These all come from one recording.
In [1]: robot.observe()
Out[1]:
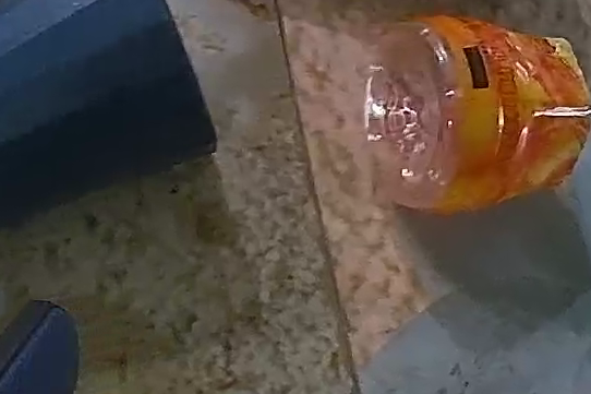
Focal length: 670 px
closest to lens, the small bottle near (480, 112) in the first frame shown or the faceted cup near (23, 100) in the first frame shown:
the faceted cup
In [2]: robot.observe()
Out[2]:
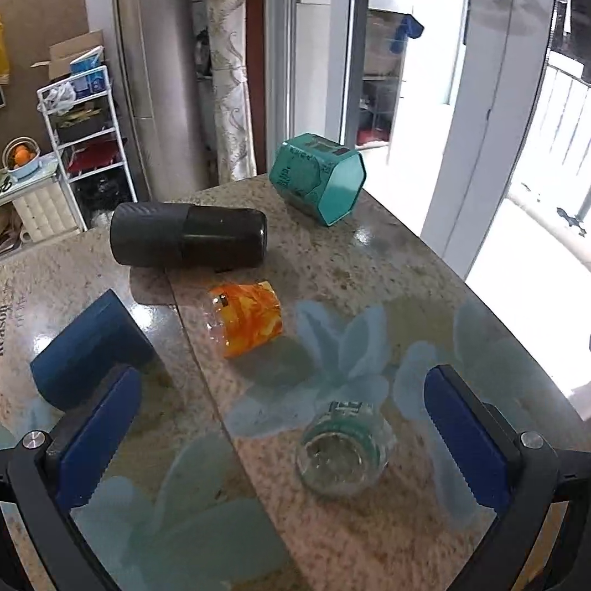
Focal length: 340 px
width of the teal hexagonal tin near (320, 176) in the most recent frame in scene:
12.7 cm
